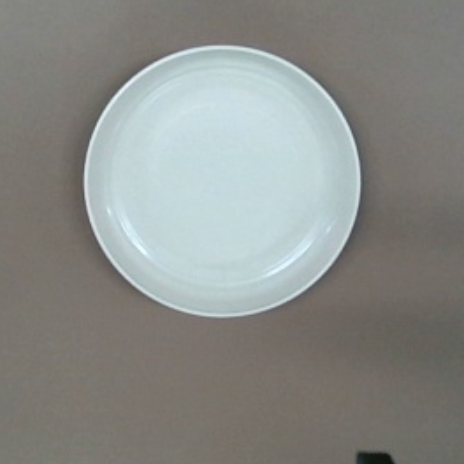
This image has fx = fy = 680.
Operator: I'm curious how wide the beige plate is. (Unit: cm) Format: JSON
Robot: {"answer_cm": 19.9}
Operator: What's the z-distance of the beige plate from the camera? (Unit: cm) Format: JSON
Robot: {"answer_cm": 50.8}
